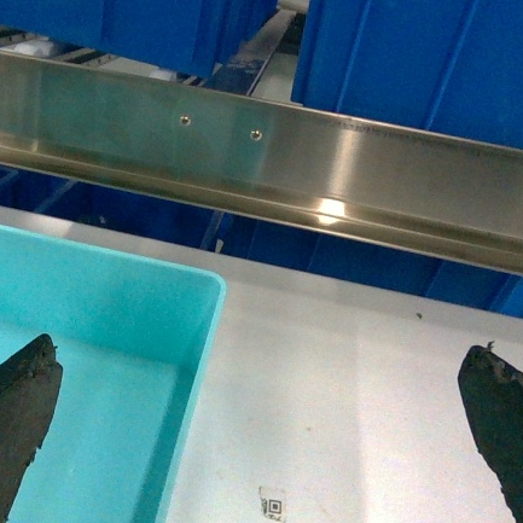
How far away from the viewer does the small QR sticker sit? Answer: 31.5 cm
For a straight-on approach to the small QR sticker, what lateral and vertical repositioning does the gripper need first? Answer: 2.4 cm to the right / 23.0 cm down
